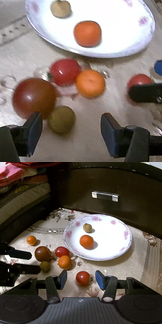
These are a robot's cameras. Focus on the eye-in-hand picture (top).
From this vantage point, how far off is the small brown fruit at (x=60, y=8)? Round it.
approx. 0.27m
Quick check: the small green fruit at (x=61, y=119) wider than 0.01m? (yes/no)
yes
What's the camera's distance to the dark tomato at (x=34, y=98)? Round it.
approx. 0.17m
